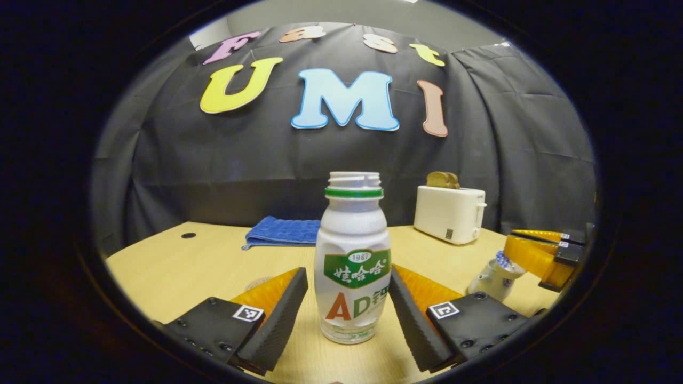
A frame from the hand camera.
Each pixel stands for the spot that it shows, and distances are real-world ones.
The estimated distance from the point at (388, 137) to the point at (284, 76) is 511 mm.
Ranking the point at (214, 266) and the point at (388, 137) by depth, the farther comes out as the point at (388, 137).
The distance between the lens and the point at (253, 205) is 543 mm.
